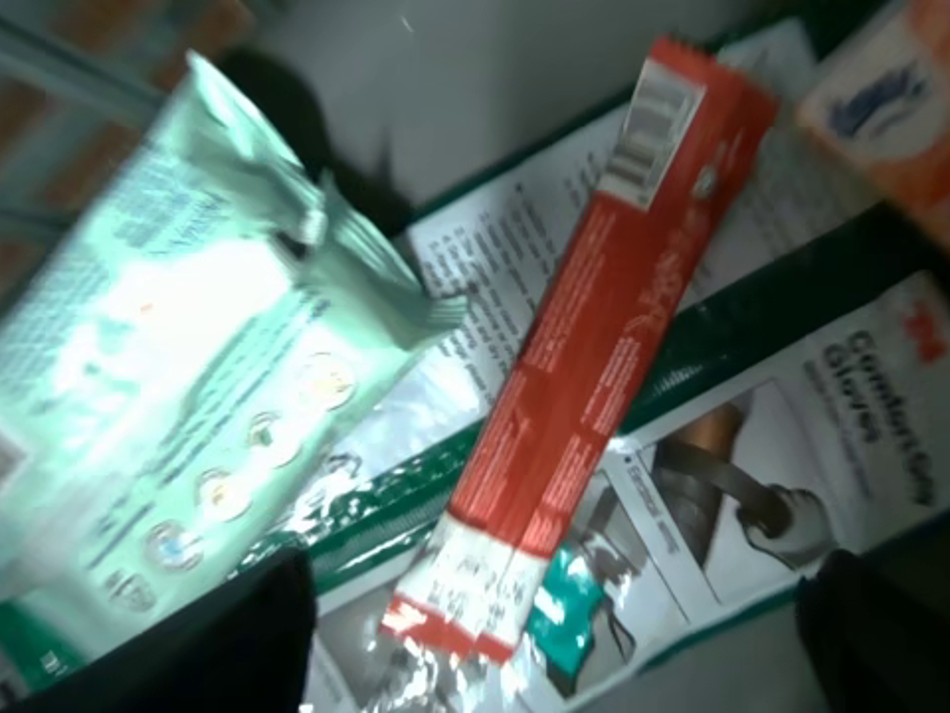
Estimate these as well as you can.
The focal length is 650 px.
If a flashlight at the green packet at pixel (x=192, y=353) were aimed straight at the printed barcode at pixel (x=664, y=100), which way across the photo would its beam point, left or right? Right.
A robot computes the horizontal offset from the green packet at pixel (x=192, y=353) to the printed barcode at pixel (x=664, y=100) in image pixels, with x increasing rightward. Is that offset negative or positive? Positive.
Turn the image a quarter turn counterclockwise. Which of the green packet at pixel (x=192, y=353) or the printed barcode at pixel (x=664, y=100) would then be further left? The printed barcode.
